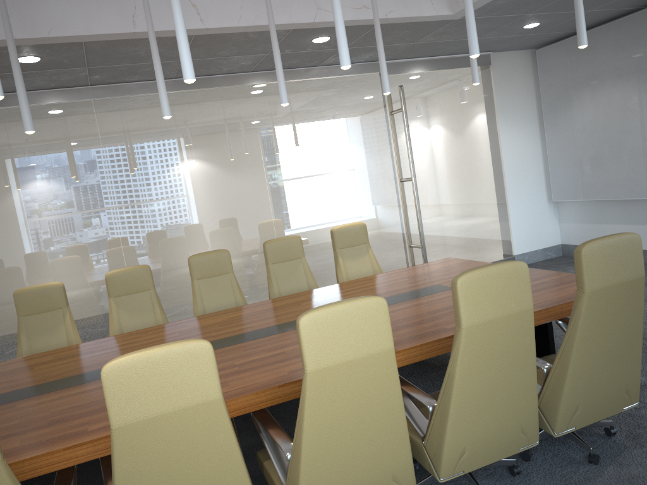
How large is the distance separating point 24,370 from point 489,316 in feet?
11.3

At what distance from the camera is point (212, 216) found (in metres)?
7.45

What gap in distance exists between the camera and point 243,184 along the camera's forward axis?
7.58 m

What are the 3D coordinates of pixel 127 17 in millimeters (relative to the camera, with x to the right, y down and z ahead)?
(-1730, -1981, 4942)

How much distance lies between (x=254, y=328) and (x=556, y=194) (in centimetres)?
672

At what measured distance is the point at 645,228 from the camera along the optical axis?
8072mm

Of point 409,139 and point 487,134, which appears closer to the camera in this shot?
point 409,139

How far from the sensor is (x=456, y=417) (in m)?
2.86

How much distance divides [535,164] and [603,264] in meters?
6.83

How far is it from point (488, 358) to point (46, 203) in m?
5.80

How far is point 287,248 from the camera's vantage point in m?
5.98

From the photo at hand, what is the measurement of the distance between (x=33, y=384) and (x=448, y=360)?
143 inches

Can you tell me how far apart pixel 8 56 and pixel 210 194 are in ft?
9.49

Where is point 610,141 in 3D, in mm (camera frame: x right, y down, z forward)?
(4145, -1455, 8087)

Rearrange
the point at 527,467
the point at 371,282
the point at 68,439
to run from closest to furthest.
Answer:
the point at 68,439 < the point at 527,467 < the point at 371,282

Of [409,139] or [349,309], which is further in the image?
[409,139]

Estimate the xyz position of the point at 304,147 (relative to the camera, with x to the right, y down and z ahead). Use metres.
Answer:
(-0.27, -1.33, 7.86)

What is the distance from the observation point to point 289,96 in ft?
25.4

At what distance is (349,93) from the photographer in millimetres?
8064

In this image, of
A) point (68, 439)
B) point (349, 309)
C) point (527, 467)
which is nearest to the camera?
point (349, 309)

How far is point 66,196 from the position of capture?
22.3ft

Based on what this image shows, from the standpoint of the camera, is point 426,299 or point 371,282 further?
point 371,282

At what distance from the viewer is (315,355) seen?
2428mm
